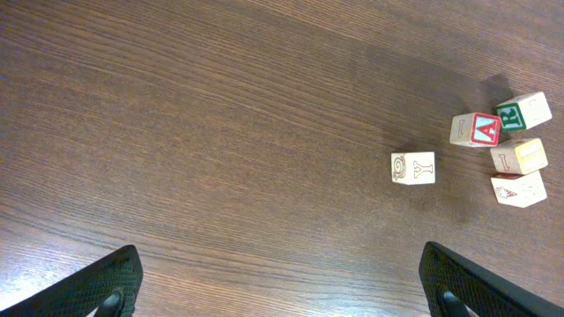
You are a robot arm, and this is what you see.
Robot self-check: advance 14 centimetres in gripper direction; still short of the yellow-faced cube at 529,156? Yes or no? Yes.
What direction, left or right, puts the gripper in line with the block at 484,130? Right.
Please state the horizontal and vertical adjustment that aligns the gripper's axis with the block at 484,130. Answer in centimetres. Right by 20.0 centimetres, down by 2.6 centimetres.
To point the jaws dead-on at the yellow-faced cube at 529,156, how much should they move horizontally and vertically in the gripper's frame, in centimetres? Right by 25.0 centimetres, down by 5.1 centimetres.
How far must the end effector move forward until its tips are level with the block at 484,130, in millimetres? 195 millimetres.
